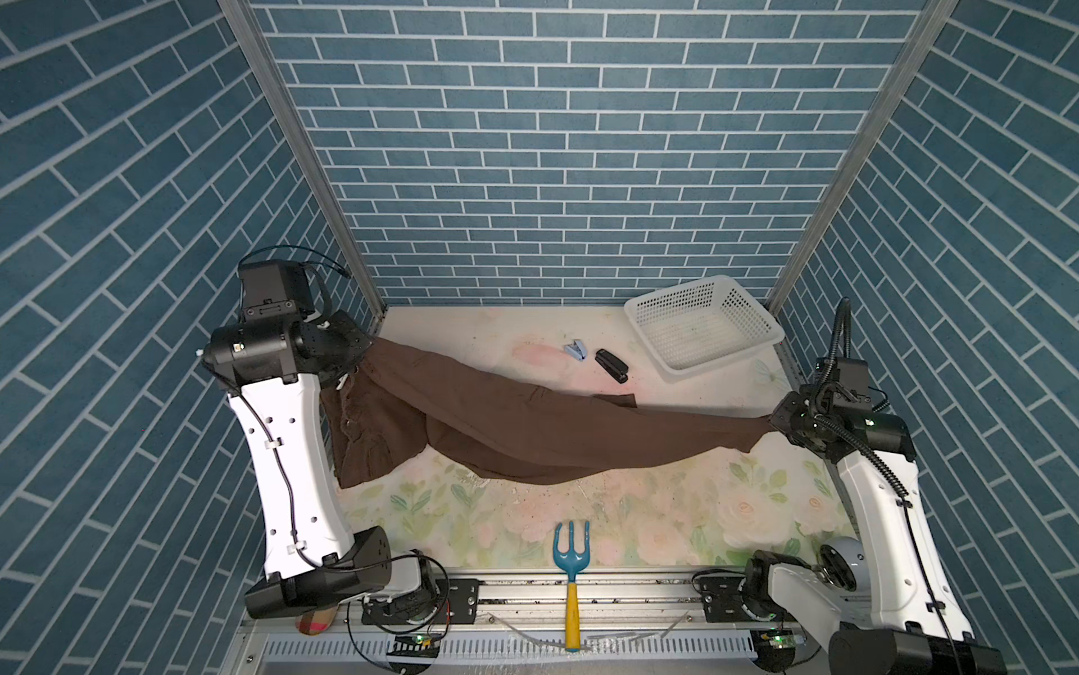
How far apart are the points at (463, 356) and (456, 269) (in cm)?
25.3
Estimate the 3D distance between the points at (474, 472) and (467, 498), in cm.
5.4
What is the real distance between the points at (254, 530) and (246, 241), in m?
0.526
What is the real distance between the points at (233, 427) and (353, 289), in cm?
53.4
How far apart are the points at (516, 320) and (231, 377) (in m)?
0.820
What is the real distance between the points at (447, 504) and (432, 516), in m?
0.036
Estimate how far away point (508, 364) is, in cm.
110.1
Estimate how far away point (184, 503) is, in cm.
62.1
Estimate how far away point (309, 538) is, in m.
0.376
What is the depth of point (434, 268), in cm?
117.3
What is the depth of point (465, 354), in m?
1.122
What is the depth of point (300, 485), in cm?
38.1
